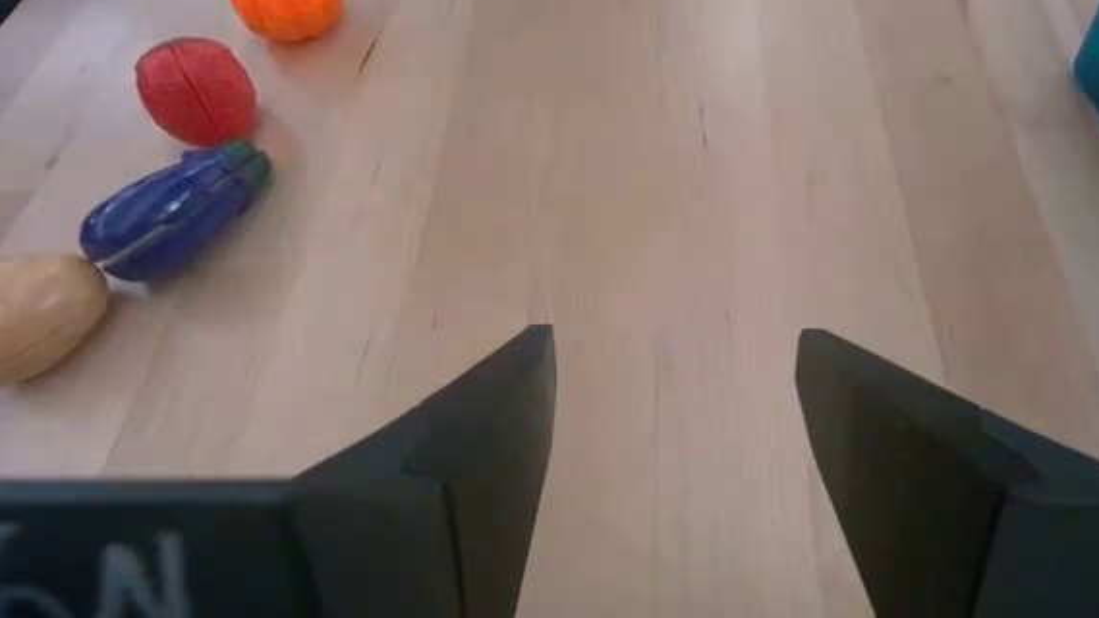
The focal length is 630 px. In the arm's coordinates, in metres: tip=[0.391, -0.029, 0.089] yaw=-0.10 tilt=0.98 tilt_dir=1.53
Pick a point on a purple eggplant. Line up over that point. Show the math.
Purple eggplant: pixel (172, 213)
Going straight down, the gripper lands at: (675, 518)
Gap right in the image: about -0.184 m
Gap up in the image: about 0.104 m
Image right, in the arm's axes = (cos(yaw), sin(yaw)) = (cos(-0.10), sin(-0.10)) = (0.995, -0.100)
Image up, in the arm's axes = (-sin(yaw), cos(yaw)) = (0.100, 0.995)
Move = gap right * image right + gap up * image up = -0.184 * (0.995, -0.100) + 0.104 * (0.100, 0.995) = (-0.173, 0.122) m
Target = tip + move = (0.391, -0.029) + (-0.173, 0.122) = (0.218, 0.093) m
Distance to move = sqrt((-0.173)^2 + 0.122^2) = 0.212 m
Lined up already (within 0.02 m)? 0.212 >= 0.02, so no
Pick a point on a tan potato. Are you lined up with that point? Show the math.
Tan potato: pixel (45, 315)
Going straight down, the gripper lands at: (675, 518)
Gap right in the image: about -0.215 m
Gap up in the image: about 0.063 m
Image right, in the arm's axes = (cos(yaw), sin(yaw)) = (cos(-0.10), sin(-0.10)) = (0.995, -0.100)
Image up, in the arm's axes = (-sin(yaw), cos(yaw)) = (0.100, 0.995)
Move = gap right * image right + gap up * image up = -0.215 * (0.995, -0.100) + 0.063 * (0.100, 0.995) = (-0.208, 0.084) m
Target = tip + move = (0.391, -0.029) + (-0.208, 0.084) = (0.183, 0.055) m
Distance to move = sqrt((-0.208)^2 + 0.084^2) = 0.224 m
Lined up (within 0.02 m)? 0.224 >= 0.02, so no
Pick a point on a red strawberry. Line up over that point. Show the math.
Red strawberry: pixel (196, 87)
Going straight down, the gripper lands at: (675, 518)
Gap right in the image: about -0.193 m
Gap up in the image: about 0.166 m
Image right, in the arm's axes = (cos(yaw), sin(yaw)) = (cos(-0.10), sin(-0.10)) = (0.995, -0.100)
Image up, in the arm's axes = (-sin(yaw), cos(yaw)) = (0.100, 0.995)
Move = gap right * image right + gap up * image up = -0.193 * (0.995, -0.100) + 0.166 * (0.100, 0.995) = (-0.175, 0.184) m
Target = tip + move = (0.391, -0.029) + (-0.175, 0.184) = (0.216, 0.155) m
Distance to move = sqrt((-0.175)^2 + 0.184^2) = 0.254 m
Lined up already (within 0.02 m)? 0.254 >= 0.02, so no
